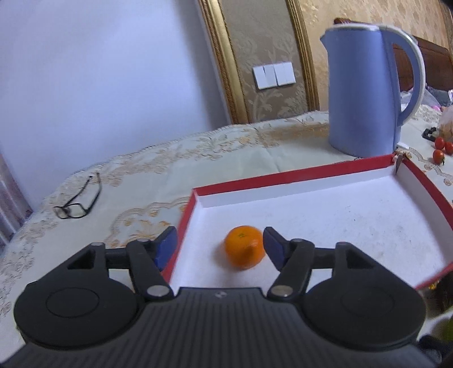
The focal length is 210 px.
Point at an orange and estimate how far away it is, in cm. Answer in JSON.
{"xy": [243, 246], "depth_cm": 18.6}
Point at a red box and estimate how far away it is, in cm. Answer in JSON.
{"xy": [311, 171], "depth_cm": 26.2}
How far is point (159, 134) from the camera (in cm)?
87.6
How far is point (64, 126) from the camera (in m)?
0.765
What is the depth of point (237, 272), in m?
0.199
